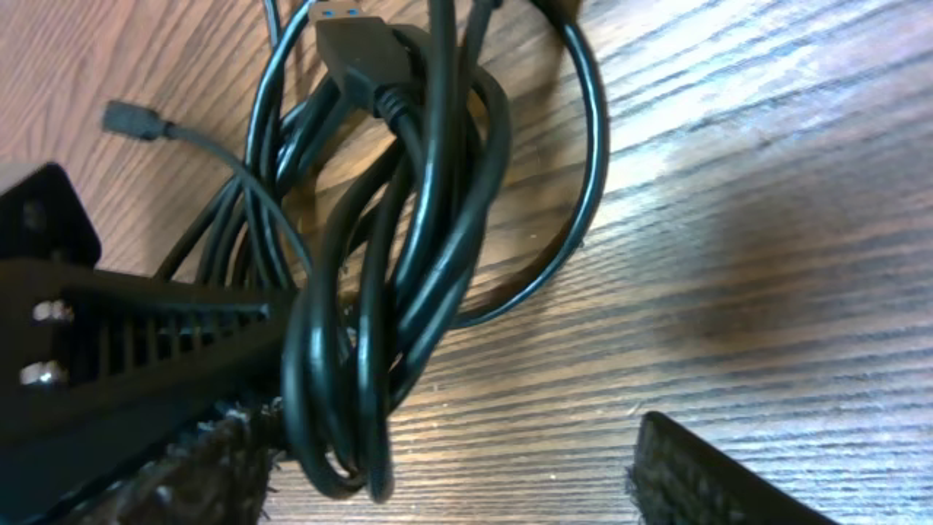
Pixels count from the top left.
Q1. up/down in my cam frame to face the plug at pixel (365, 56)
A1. Up.

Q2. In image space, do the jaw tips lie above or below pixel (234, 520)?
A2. In the picture, the jaw tips are above pixel (234, 520).

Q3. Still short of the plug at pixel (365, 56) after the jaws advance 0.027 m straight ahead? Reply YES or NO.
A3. YES

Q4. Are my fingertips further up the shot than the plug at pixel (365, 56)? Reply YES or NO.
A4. NO.

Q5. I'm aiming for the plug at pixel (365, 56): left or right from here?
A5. Pretty sure it's left.

